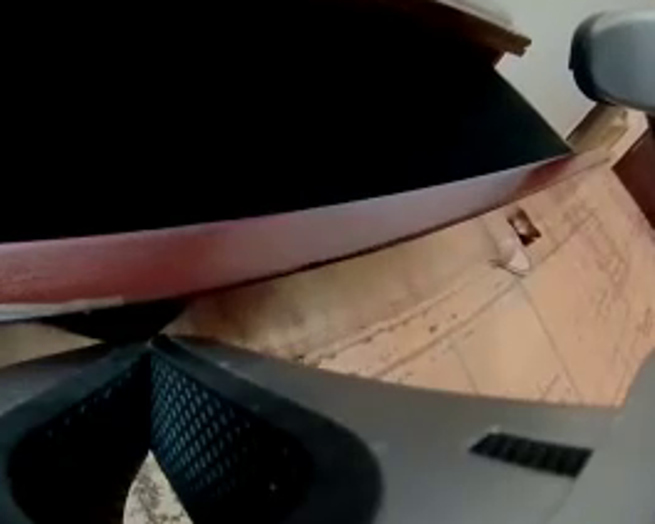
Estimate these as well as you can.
> depth of the point at (431, 268)
88.7 cm
> Say the depth of the point at (334, 337).
64.7 cm
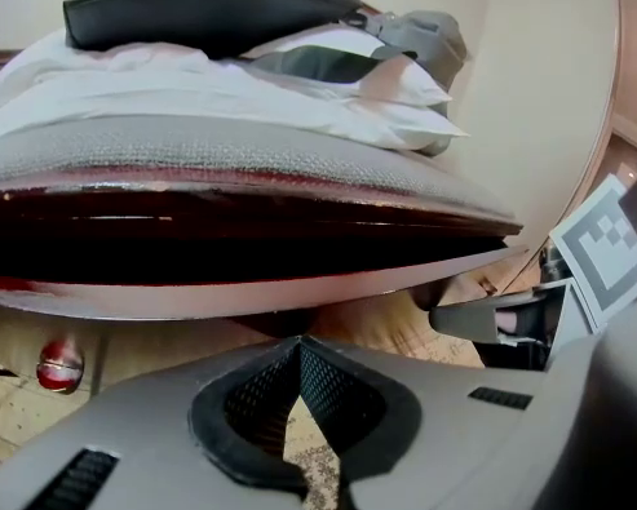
> depth of the point at (256, 76)
17.3 cm
> Say the depth of the point at (341, 378).
7.7 cm
